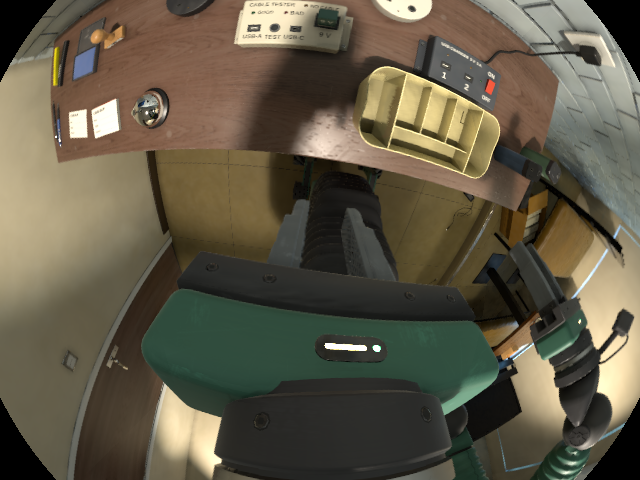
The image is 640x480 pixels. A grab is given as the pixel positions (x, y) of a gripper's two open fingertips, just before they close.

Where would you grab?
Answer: [[105, 99], [108, 136]]

